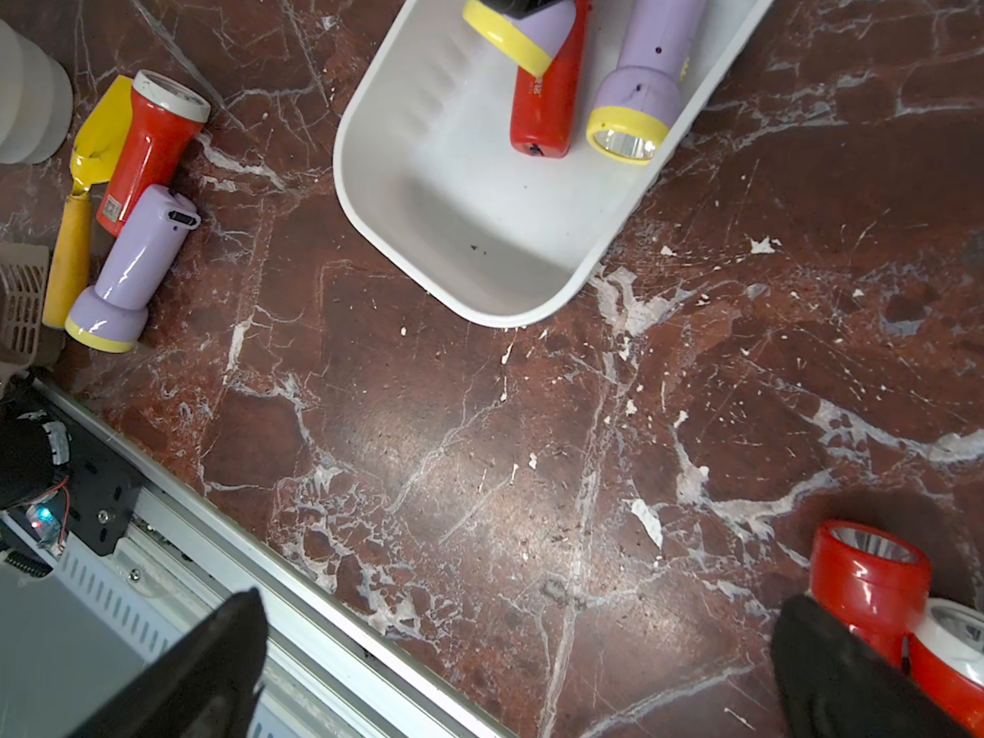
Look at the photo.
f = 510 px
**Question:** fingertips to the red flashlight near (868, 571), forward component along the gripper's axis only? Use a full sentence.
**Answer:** The forward offset of the red flashlight near (868, 571) from the gripper's fingertips along the gripper's axis is 9.7 cm.

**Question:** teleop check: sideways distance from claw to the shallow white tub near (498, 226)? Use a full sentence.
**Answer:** The off-center distance of the shallow white tub from the gripper centerline is 1.3 cm to the left.

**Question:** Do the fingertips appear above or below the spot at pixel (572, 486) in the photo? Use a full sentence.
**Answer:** The fingertips appear below the spot at pixel (572, 486) in the photo.

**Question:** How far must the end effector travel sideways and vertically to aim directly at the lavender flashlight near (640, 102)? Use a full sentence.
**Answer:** To line the gripper up with the lavender flashlight near (640, 102), it should move 6.2 cm to the right and 6.5 cm up.

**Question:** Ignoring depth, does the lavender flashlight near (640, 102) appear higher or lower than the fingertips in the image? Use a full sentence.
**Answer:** The lavender flashlight near (640, 102) is higher in the image.

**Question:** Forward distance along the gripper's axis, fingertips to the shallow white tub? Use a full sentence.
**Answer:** The remaining forward travel before the fingers are even with the shallow white tub is 25.6 cm.

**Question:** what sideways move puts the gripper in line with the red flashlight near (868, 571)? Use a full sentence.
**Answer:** Lining my fingers up with the red flashlight near (868, 571) takes a sideways move of 15.7 cm to the right.

